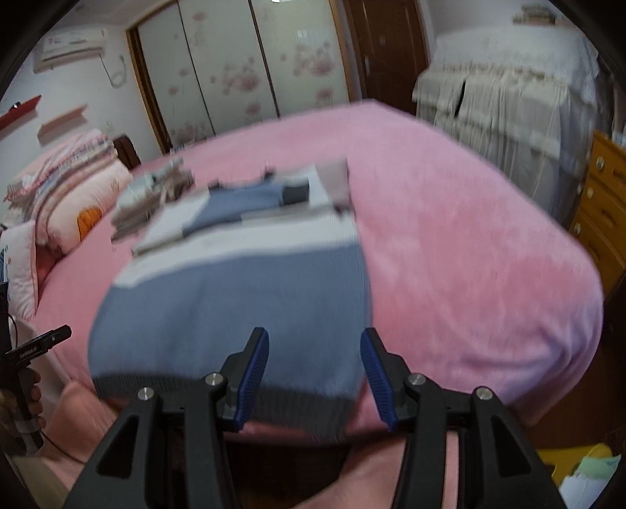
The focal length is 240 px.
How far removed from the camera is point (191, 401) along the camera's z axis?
60mm

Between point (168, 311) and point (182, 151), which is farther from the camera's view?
point (182, 151)

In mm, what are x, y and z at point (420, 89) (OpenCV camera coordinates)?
(863, -1483, 1390)

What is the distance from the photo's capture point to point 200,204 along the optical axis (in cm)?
44.9

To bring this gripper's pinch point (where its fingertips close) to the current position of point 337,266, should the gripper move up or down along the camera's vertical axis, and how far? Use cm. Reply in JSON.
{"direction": "up", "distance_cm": 4.2}

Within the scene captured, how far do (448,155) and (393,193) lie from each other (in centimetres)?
25.3

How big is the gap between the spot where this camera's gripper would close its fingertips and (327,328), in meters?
0.092

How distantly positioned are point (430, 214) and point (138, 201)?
677 millimetres

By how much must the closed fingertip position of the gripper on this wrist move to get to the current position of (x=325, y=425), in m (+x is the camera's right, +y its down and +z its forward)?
(0.008, 0.095, 0.044)

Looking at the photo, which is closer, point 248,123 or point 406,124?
point 406,124

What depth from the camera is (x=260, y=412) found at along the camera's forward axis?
0.193 meters

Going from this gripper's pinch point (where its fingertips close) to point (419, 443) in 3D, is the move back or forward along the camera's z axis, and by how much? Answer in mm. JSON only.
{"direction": "back", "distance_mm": 82}

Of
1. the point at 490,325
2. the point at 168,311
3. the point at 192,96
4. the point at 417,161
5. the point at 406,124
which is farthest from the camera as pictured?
the point at 192,96

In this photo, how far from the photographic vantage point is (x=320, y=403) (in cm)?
18.4

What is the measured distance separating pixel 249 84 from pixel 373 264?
2383mm

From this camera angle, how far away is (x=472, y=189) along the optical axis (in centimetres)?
33.6

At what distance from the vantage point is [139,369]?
21.8cm

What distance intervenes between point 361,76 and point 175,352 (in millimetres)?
3085

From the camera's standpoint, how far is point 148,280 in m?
0.321

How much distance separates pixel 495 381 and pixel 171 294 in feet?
1.283

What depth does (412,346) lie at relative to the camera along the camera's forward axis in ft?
0.657

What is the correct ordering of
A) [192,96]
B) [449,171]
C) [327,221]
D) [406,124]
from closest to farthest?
[327,221] < [449,171] < [406,124] < [192,96]

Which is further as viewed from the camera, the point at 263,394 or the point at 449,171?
the point at 449,171

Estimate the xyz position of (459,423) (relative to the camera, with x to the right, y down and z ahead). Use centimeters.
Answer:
(5.0, 5.3, 6.0)

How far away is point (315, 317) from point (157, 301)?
22.4cm

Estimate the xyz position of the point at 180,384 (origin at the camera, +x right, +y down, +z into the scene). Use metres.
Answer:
(-0.145, 0.121, 0.207)

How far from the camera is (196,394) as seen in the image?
0.210ft
